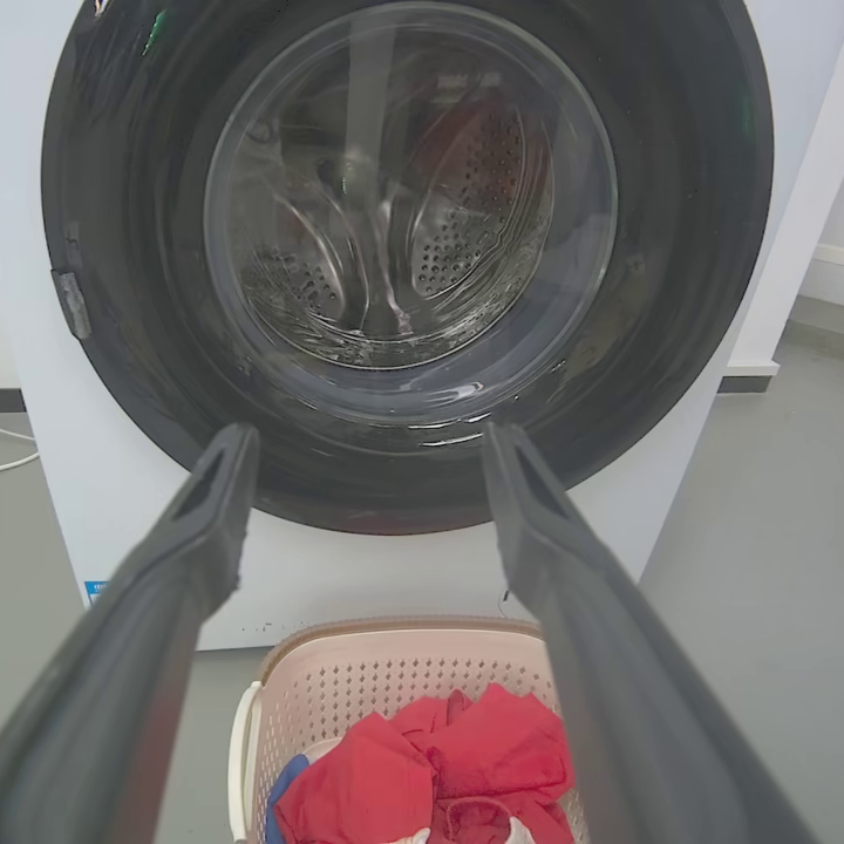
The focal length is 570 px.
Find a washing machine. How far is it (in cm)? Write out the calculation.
Location: (369, 224)
Edges: (7, 324), (733, 324)
Apparent span = 733 − 7 = 726 px
True span ≈ 54.5 cm
Depth = focal length × true span / apparent span = 570 × 54.5 / 726 = 42.8 cm
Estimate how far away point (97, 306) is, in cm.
39.2
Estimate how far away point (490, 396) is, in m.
0.499
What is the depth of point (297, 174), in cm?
42.4
